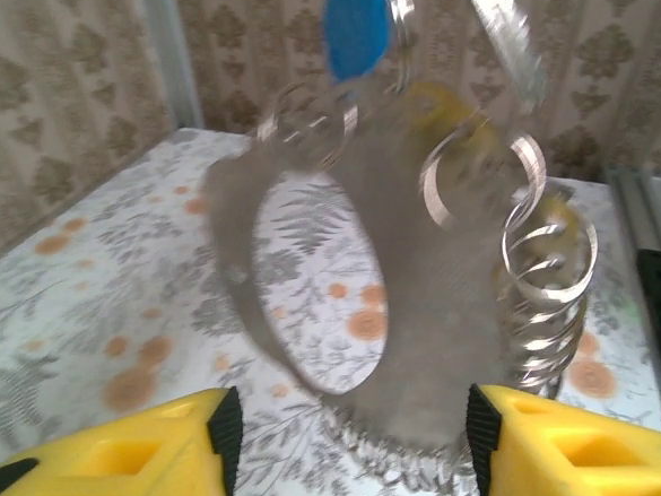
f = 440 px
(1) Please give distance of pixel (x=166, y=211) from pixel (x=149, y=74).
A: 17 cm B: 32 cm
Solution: B
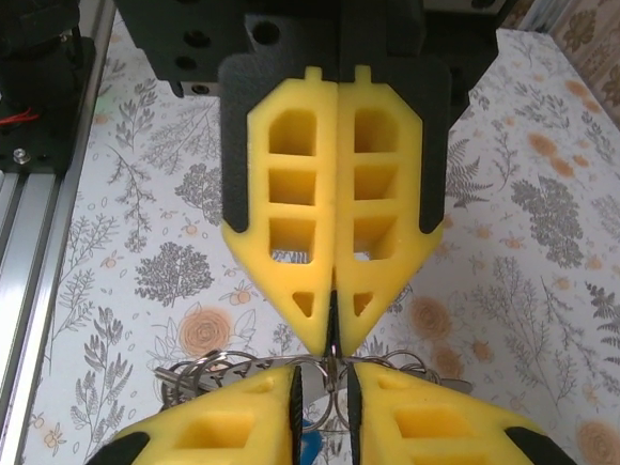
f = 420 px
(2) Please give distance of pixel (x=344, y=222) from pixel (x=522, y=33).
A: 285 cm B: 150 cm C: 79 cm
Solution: C
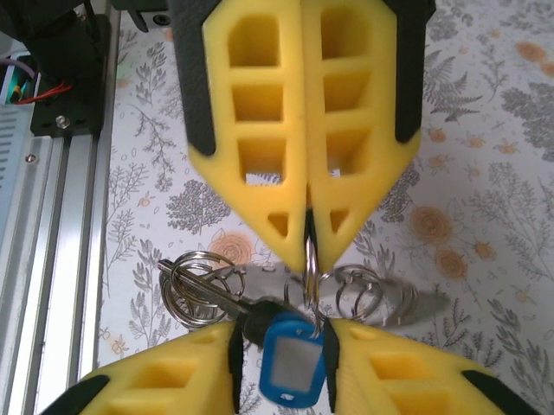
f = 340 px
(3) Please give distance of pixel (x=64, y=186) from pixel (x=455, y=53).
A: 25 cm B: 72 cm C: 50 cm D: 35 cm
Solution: C
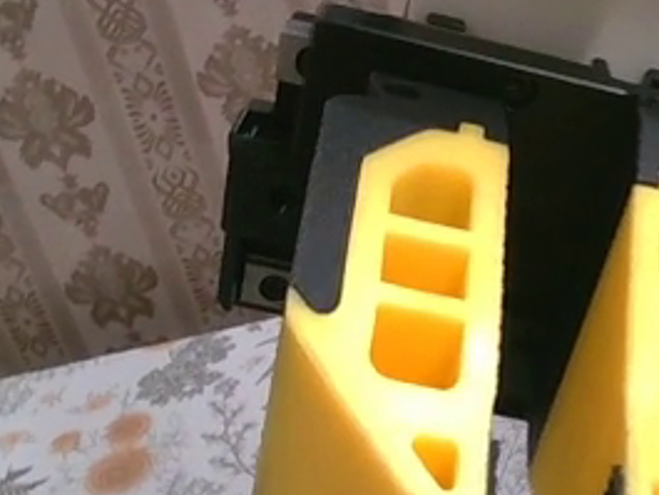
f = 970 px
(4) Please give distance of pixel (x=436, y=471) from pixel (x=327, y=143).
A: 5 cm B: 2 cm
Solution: A
